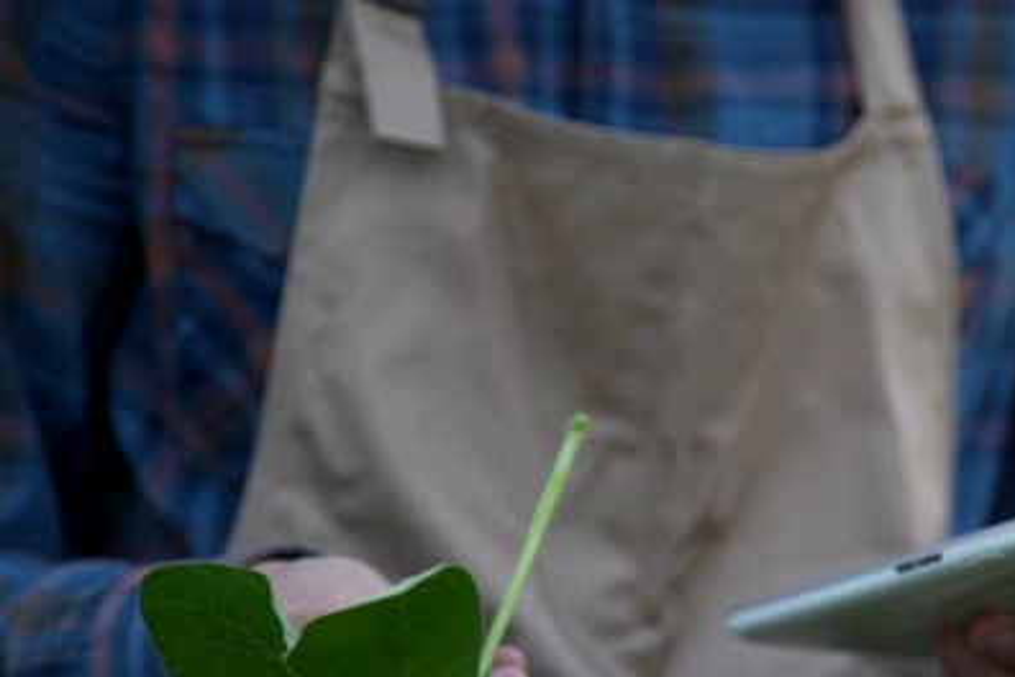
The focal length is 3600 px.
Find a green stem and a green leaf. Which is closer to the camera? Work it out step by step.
Green stem: at (534, 537), depth ~ 102.0 cm
Green leaf: at (242, 662), depth ~ 90.6 cm
Comparison: 90.6 < 102.0
Closer: green leaf
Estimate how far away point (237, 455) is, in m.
1.255
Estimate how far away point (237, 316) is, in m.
1.250
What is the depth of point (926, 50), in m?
1.397
